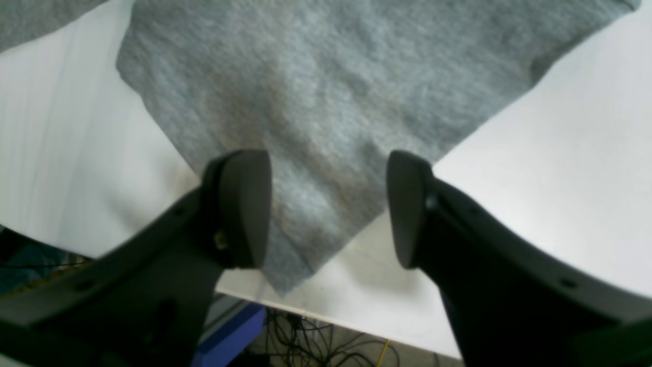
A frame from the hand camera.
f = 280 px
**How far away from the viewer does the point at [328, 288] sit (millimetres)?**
141 mm

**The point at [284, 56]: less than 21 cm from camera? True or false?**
True

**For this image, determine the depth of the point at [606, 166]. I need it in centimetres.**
11.2 cm

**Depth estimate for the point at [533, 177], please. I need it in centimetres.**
11.8 cm

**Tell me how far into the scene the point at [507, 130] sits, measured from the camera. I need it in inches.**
4.7 in

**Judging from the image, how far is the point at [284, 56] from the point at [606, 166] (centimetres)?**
14.9 cm

